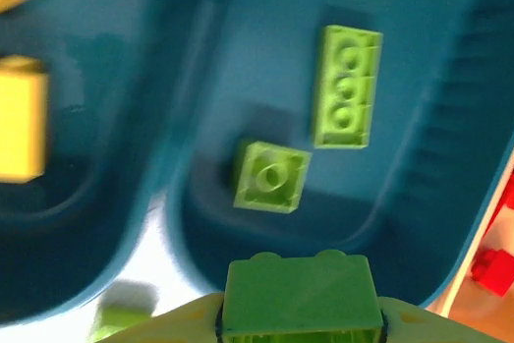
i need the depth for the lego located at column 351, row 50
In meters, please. 0.207 meters
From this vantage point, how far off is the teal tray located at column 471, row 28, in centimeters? 23.7 centimeters
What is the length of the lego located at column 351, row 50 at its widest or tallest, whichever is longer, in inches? 2.5 inches
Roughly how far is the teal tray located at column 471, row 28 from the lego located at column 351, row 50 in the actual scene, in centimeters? 8.8 centimeters
